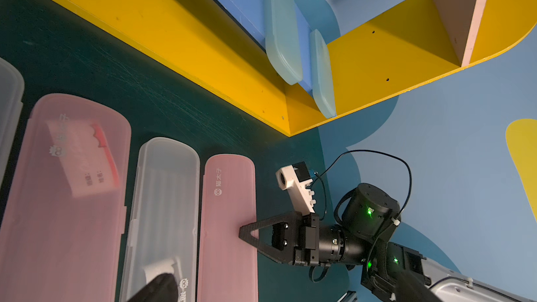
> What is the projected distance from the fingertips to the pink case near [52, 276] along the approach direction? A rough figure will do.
Around 0.05 metres.
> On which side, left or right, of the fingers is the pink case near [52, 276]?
Left.
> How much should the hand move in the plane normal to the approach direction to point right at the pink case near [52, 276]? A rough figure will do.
0.18 metres to the left, 0.07 metres down.
